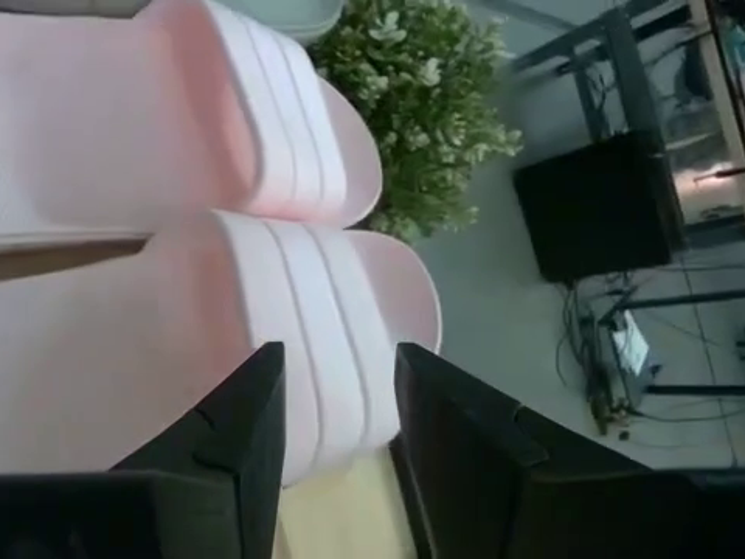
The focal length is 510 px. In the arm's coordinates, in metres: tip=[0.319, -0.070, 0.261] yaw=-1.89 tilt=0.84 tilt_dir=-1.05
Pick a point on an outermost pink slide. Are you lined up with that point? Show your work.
Outermost pink slide: at (121, 365)
Spot straight below the gripper: (139, 378)
Error right in the image ≈ -0.006 m
Error up in the image ≈ 0.005 m
Image right, in the arm's axes = (cos(yaw), sin(yaw)) = (cos(-1.89), sin(-1.89)) = (-0.314, -0.949)
Image up, in the arm's axes = (-sin(yaw), cos(yaw)) = (0.949, -0.314)
Move = error right × image right + error up × image up = -0.006 × (-0.314, -0.949) + 0.005 × (0.949, -0.314) = (0.007, 0.004) m
Goal = tip + move = (0.319, -0.070) + (0.007, 0.004) = (0.326, -0.066) m
Distance to move = √(0.007² + 0.004²) = 0.008 m
Lined up (within 0.02 m)? 0.008 < 0.02, so yes
